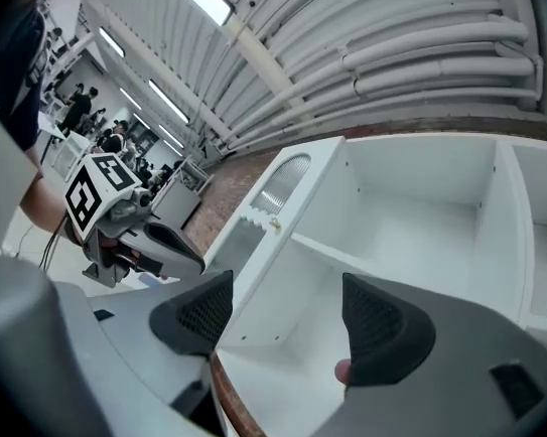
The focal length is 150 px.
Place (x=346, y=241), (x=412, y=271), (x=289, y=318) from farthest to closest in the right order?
1. (x=346, y=241)
2. (x=289, y=318)
3. (x=412, y=271)

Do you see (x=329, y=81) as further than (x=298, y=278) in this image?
Yes

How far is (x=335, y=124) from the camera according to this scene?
3.334 ft

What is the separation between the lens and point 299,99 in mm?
1228

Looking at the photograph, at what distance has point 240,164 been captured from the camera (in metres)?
2.266

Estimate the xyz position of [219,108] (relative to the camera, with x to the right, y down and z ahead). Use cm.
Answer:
(-104.7, -198.8, 232.1)

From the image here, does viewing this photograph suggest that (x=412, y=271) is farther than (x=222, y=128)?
No

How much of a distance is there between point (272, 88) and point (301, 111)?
49.6 centimetres

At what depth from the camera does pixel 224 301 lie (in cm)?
8.0

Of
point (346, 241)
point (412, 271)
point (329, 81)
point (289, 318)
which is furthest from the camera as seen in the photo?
point (329, 81)

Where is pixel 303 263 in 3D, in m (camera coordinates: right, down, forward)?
(0.078, 0.119, 0.393)

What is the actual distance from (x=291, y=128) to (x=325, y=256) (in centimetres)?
137.2

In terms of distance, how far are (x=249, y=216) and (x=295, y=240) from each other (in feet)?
0.670

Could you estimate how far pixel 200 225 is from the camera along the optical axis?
6.183 feet

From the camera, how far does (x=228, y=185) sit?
2.030 m

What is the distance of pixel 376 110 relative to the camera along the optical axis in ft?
2.329

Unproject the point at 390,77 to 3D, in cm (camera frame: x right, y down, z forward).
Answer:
(59.5, -72.3, 45.2)

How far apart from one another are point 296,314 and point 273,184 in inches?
16.86

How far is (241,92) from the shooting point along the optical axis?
1685mm

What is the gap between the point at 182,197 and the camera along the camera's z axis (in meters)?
2.281

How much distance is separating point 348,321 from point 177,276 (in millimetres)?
190

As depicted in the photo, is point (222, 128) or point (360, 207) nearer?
point (360, 207)

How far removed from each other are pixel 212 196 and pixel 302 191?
221.2 cm
